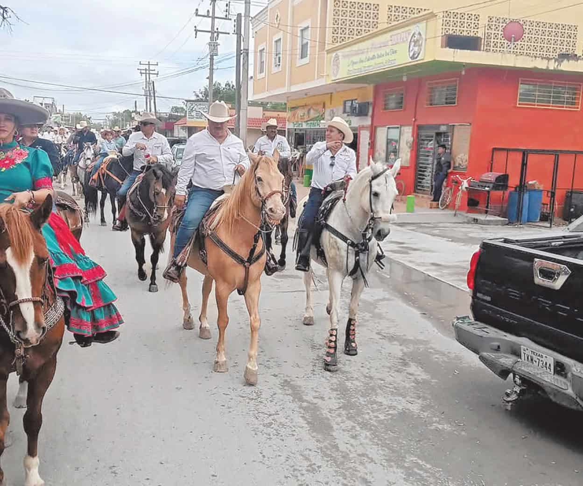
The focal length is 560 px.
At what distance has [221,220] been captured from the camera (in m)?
5.38

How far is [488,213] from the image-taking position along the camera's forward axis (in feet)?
54.2

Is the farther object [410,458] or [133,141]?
[133,141]

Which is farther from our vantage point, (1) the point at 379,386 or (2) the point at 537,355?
(1) the point at 379,386

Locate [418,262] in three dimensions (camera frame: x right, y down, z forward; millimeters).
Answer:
(2425, 370, 10680)

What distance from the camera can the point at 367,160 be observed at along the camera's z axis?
22.7 m

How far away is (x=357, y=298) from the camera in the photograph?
592 cm

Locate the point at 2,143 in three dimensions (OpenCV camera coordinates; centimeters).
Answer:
(-197, -68, 382)

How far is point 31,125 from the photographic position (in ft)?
20.1

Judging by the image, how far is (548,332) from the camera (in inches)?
159

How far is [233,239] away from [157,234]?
11.9ft

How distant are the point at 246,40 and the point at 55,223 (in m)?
22.2

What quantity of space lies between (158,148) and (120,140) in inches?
242

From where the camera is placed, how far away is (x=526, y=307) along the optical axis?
4.23 m

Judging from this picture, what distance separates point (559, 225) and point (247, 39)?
1522 centimetres

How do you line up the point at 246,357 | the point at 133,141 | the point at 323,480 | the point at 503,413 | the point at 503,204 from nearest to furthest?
1. the point at 323,480
2. the point at 503,413
3. the point at 246,357
4. the point at 133,141
5. the point at 503,204

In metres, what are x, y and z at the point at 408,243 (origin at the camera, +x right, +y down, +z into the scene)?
(2.65, 0.02, 12.68)

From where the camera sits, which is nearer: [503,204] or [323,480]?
[323,480]

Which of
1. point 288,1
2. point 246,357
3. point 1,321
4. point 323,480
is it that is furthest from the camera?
point 288,1

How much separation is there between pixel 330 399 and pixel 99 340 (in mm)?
2013

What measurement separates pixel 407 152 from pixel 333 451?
17.1 metres

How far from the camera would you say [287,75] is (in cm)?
2759

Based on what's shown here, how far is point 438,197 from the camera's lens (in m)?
18.1
